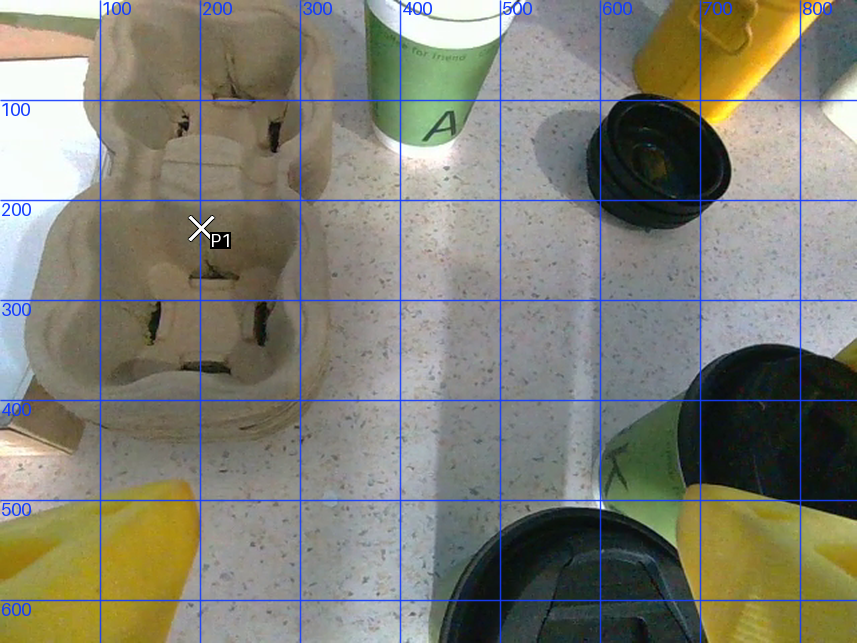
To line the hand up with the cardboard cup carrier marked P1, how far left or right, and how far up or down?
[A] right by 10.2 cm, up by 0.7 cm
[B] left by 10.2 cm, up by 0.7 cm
B
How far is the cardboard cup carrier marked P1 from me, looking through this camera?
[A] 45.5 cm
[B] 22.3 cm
B
